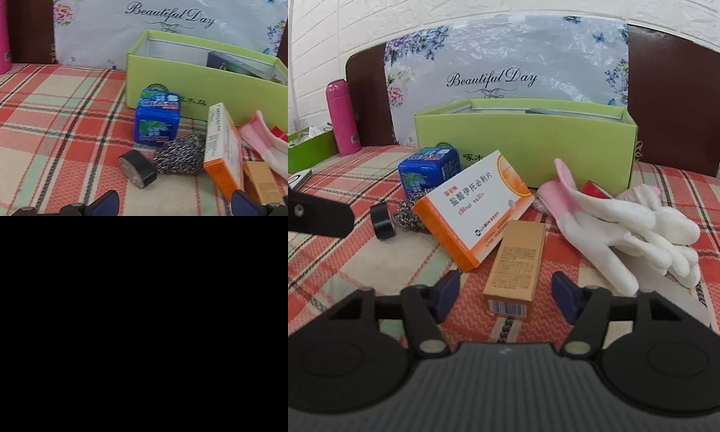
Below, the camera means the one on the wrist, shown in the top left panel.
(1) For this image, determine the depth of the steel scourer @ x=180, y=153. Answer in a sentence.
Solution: The steel scourer @ x=180, y=153 sits 25.3 cm from the camera.
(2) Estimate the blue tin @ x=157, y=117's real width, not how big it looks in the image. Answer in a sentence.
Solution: The real width of the blue tin @ x=157, y=117 is roughly 5.3 cm.
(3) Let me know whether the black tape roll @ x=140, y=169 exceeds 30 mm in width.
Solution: yep
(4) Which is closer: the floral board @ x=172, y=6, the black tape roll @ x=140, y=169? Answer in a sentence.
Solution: Between the floral board @ x=172, y=6 and the black tape roll @ x=140, y=169, the one closer to the camera is the black tape roll.
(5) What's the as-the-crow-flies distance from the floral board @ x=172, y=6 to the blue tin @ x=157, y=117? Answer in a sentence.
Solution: A straight line from the floral board @ x=172, y=6 to the blue tin @ x=157, y=117 would be 25.5 cm long.
